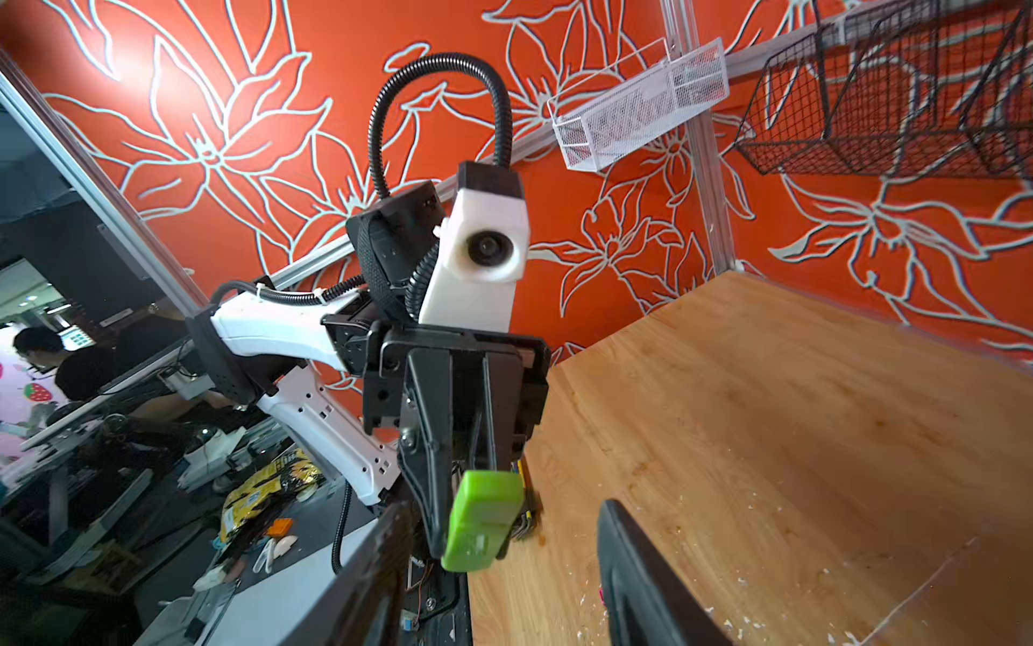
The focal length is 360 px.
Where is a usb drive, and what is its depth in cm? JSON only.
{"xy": [484, 519], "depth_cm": 11.0}
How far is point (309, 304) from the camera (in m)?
0.376
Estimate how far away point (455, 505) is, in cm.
11.4
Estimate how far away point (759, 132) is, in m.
0.631
